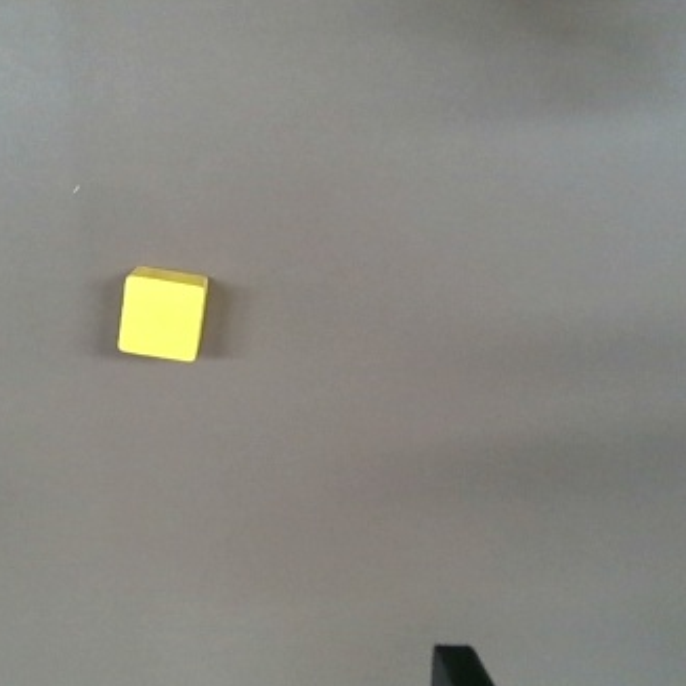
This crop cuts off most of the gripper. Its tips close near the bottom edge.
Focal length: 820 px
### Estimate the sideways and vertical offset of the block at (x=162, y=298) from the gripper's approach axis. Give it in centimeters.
left by 4.3, up by 6.4

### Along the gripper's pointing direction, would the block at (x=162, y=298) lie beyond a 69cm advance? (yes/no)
no

